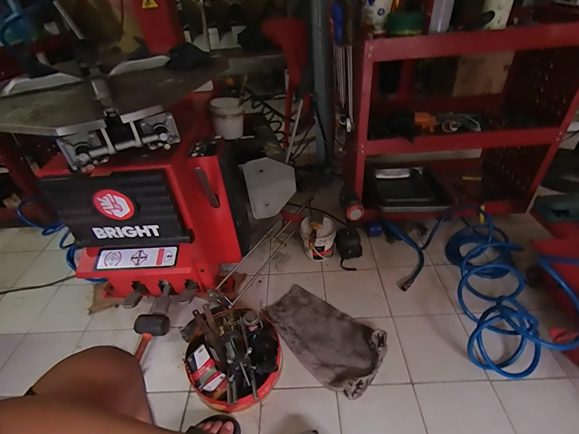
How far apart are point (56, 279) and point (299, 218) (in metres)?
0.95

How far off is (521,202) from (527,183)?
0.08 meters

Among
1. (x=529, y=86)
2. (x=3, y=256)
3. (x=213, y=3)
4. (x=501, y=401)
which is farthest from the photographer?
(x=213, y=3)

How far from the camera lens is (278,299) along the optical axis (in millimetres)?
1041

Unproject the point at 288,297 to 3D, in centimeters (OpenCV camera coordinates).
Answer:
(-0.2, 26.8, 103.4)

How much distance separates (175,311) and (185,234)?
0.30 metres

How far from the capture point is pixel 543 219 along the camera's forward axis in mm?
998

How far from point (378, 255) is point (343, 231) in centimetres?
16.0

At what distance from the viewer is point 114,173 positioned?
29.97 inches

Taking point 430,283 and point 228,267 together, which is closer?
point 430,283

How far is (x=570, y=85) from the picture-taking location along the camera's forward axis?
97.6cm

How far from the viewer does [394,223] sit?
4.019 ft

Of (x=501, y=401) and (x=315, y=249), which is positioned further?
(x=315, y=249)

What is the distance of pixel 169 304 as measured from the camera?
40.19 inches

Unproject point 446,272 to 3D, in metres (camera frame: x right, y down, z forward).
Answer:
(0.547, 0.193, 1.081)

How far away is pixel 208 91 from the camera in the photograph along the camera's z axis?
45.77 inches

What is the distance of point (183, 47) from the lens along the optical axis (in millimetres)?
875

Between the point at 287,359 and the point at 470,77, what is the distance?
165.9 cm

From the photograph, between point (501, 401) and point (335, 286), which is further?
point (335, 286)

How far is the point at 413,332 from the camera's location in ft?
3.01

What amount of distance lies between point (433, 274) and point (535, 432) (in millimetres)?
474

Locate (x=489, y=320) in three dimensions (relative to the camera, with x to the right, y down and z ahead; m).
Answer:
(0.497, 0.257, 0.771)

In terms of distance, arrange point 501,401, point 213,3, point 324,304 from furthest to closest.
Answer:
point 213,3, point 324,304, point 501,401
